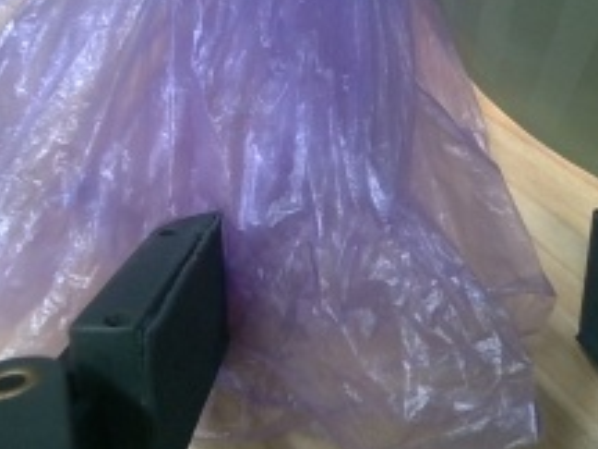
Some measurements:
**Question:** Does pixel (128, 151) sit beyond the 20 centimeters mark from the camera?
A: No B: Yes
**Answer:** A

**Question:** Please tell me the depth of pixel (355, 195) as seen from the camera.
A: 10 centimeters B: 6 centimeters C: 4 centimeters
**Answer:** A

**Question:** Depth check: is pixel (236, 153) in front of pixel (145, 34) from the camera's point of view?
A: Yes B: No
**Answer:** A

